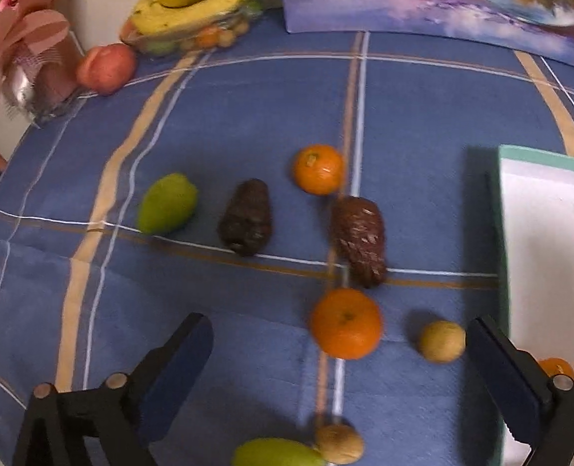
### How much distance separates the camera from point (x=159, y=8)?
Roughly 32.6 cm

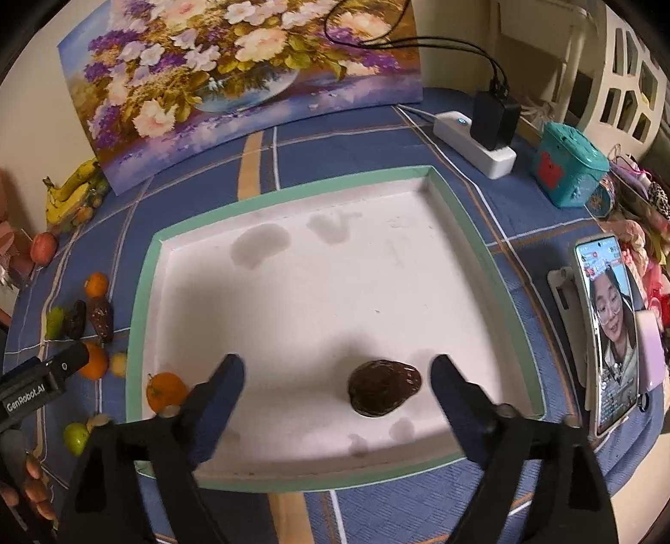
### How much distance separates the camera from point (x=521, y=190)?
Roughly 23.9 cm

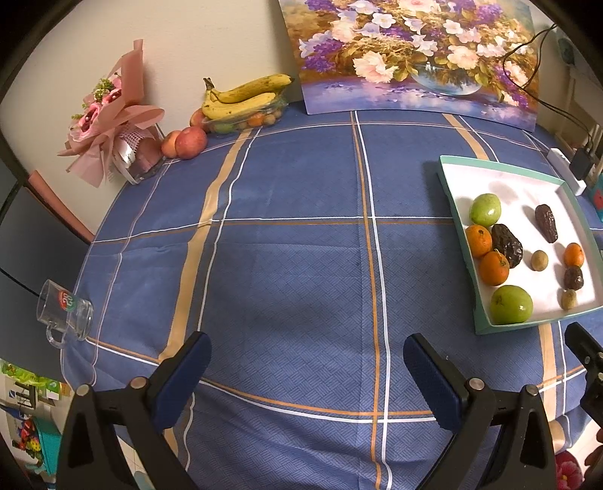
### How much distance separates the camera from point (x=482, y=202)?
Roughly 19.8 cm

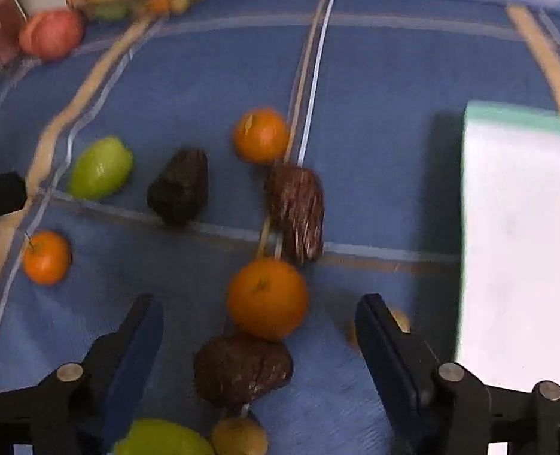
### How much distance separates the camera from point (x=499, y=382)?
Roughly 14.6 cm

